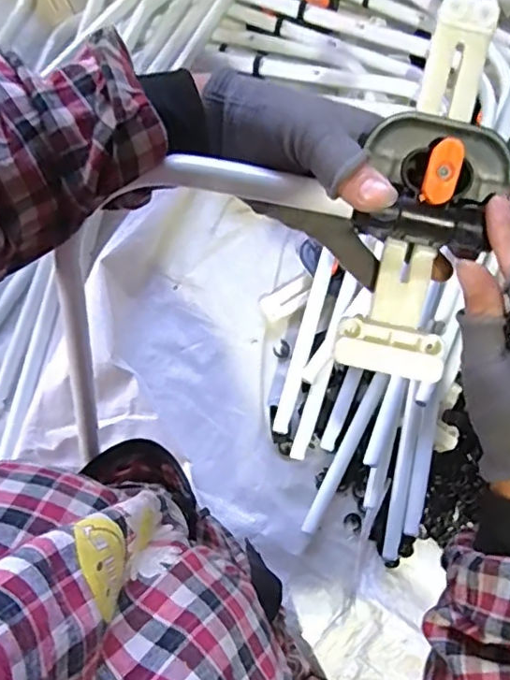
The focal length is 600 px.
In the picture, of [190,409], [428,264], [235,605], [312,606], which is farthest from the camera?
[190,409]

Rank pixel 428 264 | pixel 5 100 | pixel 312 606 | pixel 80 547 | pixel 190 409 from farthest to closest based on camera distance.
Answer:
pixel 190 409, pixel 312 606, pixel 428 264, pixel 5 100, pixel 80 547

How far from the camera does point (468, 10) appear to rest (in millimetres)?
326

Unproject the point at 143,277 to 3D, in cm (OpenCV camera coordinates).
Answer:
(-12.4, -6.8, 71.0)

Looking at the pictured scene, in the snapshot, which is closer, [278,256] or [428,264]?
[428,264]

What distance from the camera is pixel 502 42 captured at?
753 mm

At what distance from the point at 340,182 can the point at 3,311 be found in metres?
0.503

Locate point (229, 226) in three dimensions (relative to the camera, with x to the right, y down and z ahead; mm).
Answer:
(-28, -131, 741)

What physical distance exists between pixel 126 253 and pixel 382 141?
0.413 m

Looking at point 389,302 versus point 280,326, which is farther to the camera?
point 280,326

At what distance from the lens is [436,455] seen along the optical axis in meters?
0.637

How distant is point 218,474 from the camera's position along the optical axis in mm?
653

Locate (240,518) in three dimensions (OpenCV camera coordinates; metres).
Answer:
(-0.016, 0.191, 0.628)

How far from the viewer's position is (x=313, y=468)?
0.652 meters

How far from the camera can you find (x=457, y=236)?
321 millimetres

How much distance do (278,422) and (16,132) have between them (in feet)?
1.263

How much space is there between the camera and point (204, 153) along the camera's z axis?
1.089 feet

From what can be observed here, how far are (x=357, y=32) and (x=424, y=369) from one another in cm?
54.2

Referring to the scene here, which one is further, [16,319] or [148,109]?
[16,319]

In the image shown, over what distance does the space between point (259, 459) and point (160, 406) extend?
0.126m

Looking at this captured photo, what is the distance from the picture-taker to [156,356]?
0.688 meters

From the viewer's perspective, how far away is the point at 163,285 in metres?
0.719

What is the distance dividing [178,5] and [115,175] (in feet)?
1.775
